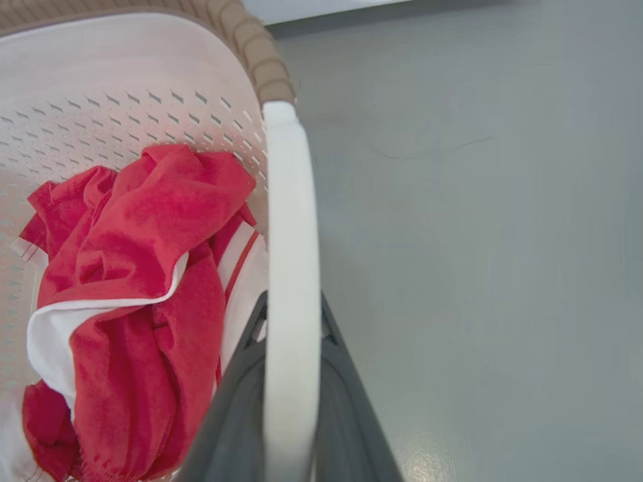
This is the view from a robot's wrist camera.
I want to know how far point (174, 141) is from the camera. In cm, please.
About 15.2 cm.
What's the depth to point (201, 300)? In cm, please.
15.2 cm or so.
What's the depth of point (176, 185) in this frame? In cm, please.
Somewhere near 13.5 cm.
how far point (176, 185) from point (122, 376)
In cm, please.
I'd say 9.0 cm.
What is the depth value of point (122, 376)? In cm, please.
Estimated at 13.8 cm.
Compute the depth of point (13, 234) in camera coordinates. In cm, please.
18.3 cm or so.
